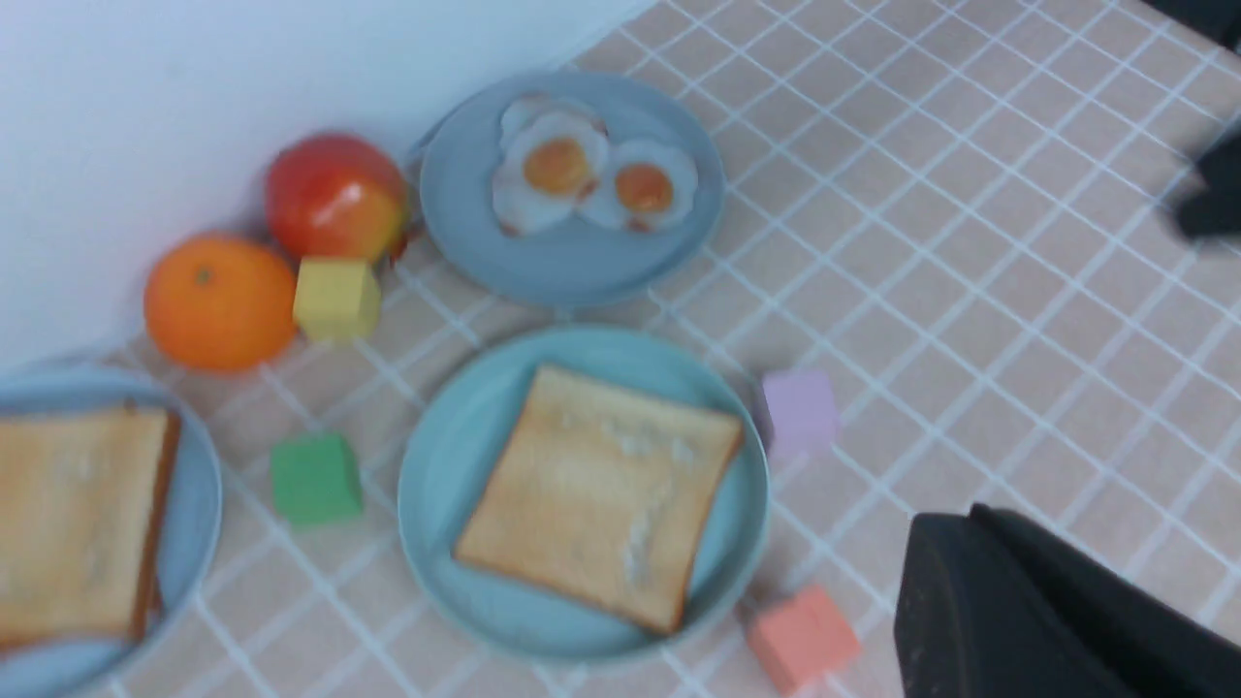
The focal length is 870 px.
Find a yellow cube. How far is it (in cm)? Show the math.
Pixel: (337, 287)
Edges: (295, 299), (380, 299)
Size in pixels = 380 - 295 = 85 px
Actual size ≈ 4.6 cm
Distance = focal length · actual size / size in pixels = 870 · 4.6 / 85 = 47.1 cm
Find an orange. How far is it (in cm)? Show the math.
Pixel: (221, 284)
Edges: (220, 233), (220, 371)
Size in pixels = 371 - 233 = 138 px
Actual size ≈ 7.3 cm
Distance = focal length · actual size / size in pixels = 870 · 7.3 / 138 = 46.0 cm
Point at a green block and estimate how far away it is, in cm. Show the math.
Pixel: (316, 483)
Edges: (305, 436), (323, 523)
Size in pixels = √((323 - 305)² + (523 - 436)²) = 89 px
Actual size ≈ 4.5 cm
Distance = focal length · actual size / size in pixels = 870 · 4.5 / 89 = 44.0 cm
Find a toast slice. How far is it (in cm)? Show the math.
Pixel: (588, 520)
Edges: (564, 595), (633, 391)
Size in pixels = √((633 - 564)² + (595 - 391)²) = 215 px
Actual size ≈ 11.1 cm
Distance = focal length · actual size / size in pixels = 870 · 11.1 / 215 = 44.9 cm
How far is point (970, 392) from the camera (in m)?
0.51
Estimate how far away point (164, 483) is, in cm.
43.3
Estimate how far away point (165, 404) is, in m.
0.45
